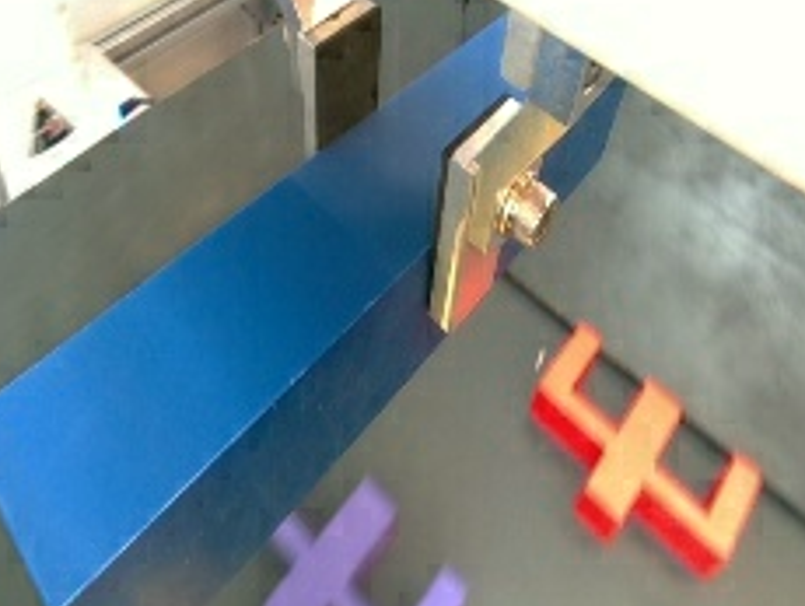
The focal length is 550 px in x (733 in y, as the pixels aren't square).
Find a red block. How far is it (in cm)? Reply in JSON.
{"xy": [628, 474], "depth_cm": 40.5}
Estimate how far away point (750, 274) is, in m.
0.434
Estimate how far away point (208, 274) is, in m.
0.135
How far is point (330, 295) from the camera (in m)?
0.132
